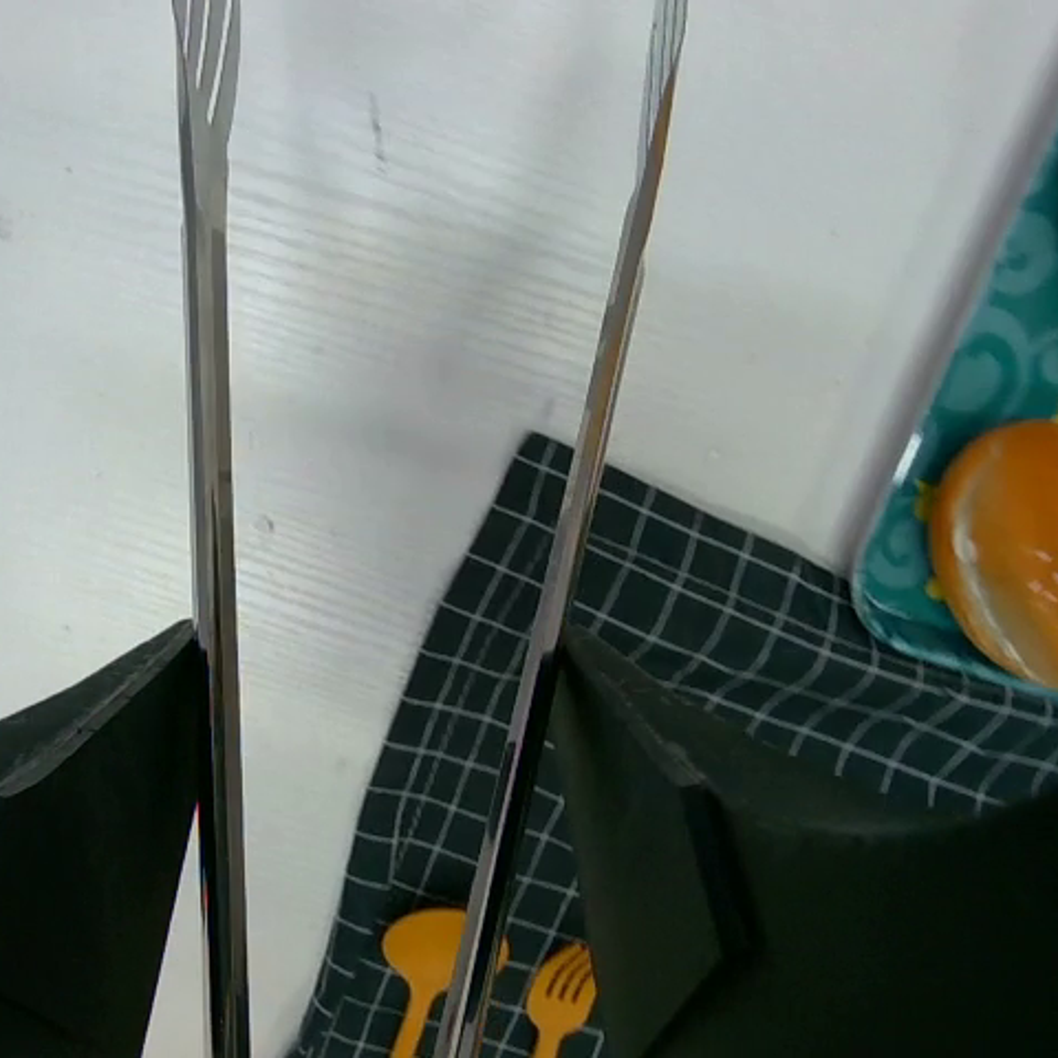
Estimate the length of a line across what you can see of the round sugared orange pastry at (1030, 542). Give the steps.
True size ≈ 7.2 cm
Edges: (1030, 422), (1030, 679)
Size in pixels = 679 − 422 = 257 px
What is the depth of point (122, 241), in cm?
23.9
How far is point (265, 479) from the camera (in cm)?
25.7
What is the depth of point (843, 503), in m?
0.256
